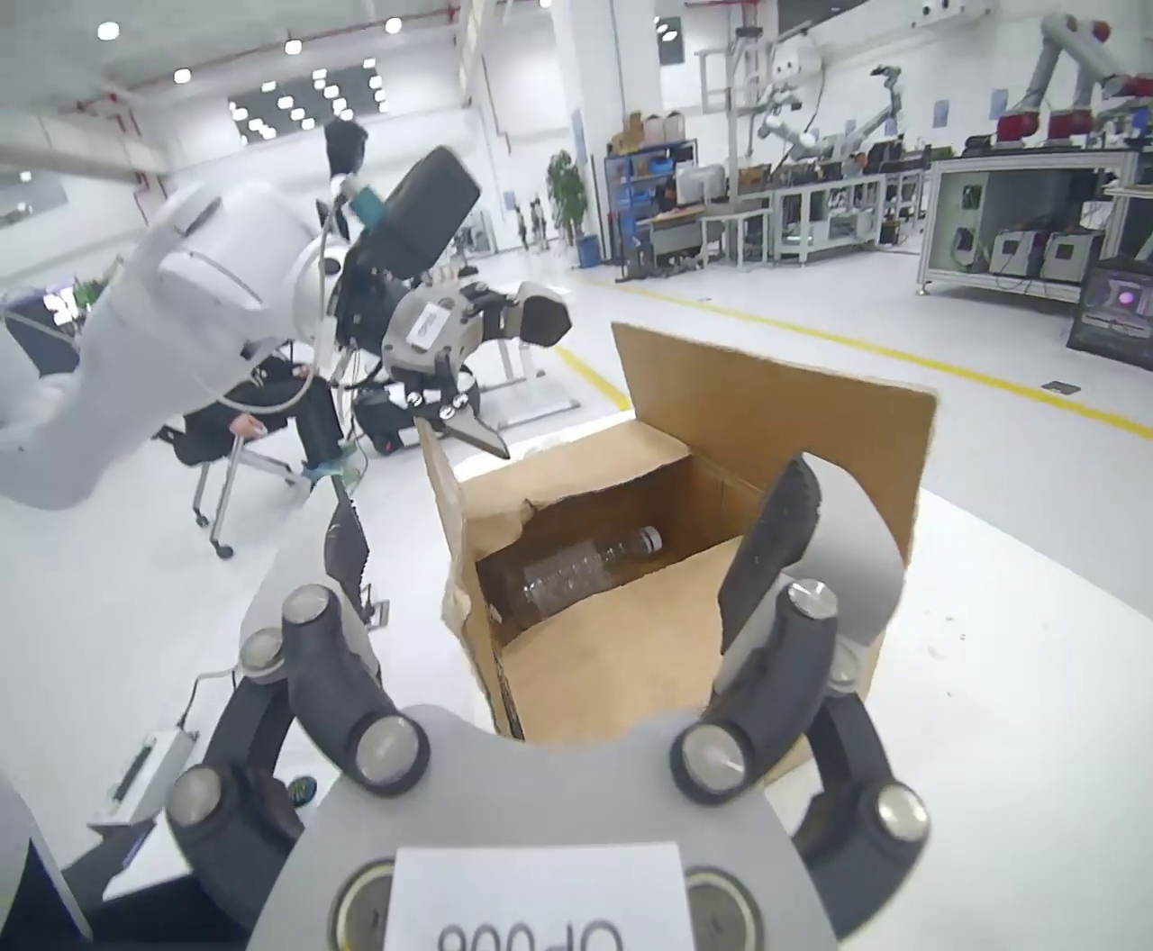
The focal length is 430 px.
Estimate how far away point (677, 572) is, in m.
0.33
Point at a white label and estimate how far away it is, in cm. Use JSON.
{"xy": [598, 896], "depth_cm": 4.8}
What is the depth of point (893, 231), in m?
4.35
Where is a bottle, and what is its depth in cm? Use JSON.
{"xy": [550, 585], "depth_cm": 45.1}
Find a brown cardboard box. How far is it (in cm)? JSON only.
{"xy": [718, 424], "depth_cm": 35.1}
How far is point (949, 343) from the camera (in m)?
2.21
